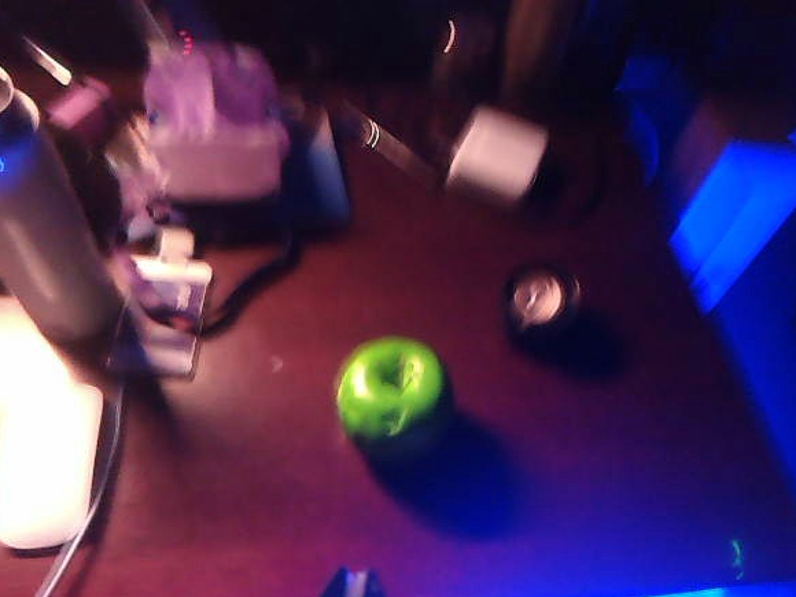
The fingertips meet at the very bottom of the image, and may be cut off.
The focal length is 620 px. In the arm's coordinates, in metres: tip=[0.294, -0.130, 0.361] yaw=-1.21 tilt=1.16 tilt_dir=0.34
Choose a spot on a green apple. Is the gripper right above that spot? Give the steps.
Green apple: pixel (393, 389)
Spot straight below the gripper: below the picture
Gap right in the picture ≈ 0.004 m
Gap up in the picture ≈ 0.189 m
Picture right, in the arm's axes = (cos(yaw), sin(yaw)) = (cos(-1.21), sin(-1.21)) = (0.353, -0.936)
Picture up, in the arm's axes = (-sin(yaw), cos(yaw)) = (0.936, 0.353)
Move = gap right × picture right + gap up × picture up = 0.004 × (0.353, -0.936) + 0.189 × (0.936, 0.353) = (0.178, 0.063) m
New position = tip + move = (0.294, -0.130) + (0.178, 0.063) = (0.472, -0.067) m
Distance to move = √(0.178² + 0.063²) = 0.189 m
Lined up (within 0.02 m)? 0.189 ≥ 0.02, so no
